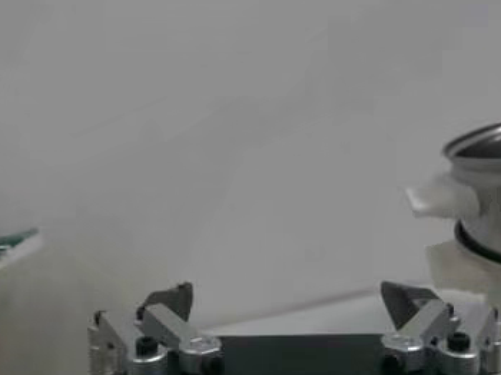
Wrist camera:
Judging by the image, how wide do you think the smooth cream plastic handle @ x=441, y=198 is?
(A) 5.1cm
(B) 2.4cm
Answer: A
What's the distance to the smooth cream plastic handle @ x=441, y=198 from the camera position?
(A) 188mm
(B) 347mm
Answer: B
